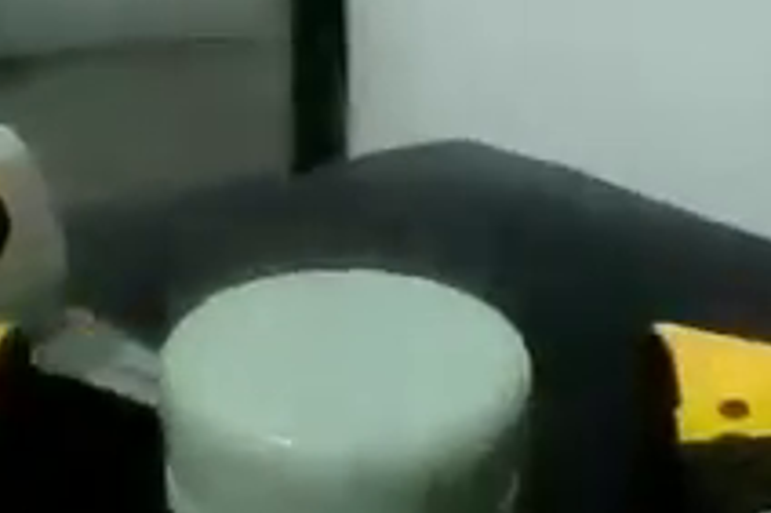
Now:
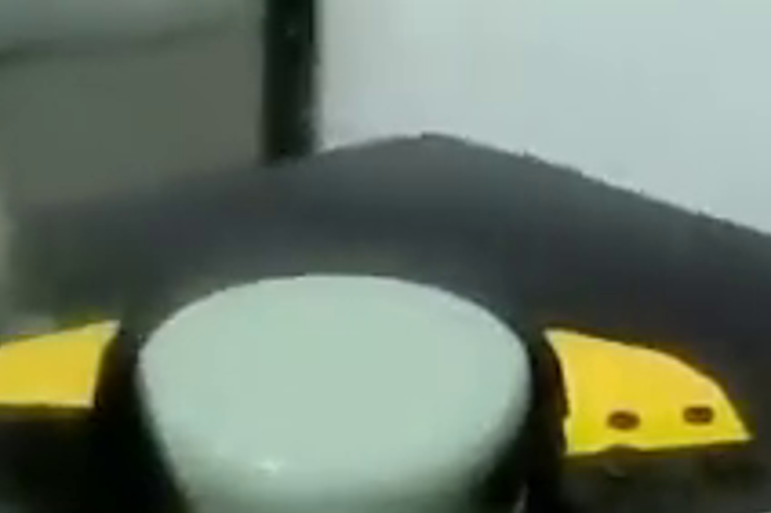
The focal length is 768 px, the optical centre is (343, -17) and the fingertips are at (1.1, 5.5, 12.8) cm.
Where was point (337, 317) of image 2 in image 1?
[353, 311]
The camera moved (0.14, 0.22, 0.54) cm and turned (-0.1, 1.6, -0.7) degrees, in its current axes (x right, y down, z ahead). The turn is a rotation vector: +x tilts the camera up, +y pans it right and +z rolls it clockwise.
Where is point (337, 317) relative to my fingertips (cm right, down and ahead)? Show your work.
Same point in image 1: (353, 311)
Lens distortion: too large to triangulate
Depth ~ 10.6 cm
Right of the camera ~ -0.1 cm
Down from the camera ~ 4.9 cm
From the fingertips = (right, down, depth) - fingertips = (-0.1, 4.9, 10.6) - (1.1, 5.5, 12.8) = (-1.2, -0.6, -2.2) cm
Between the fingers? yes
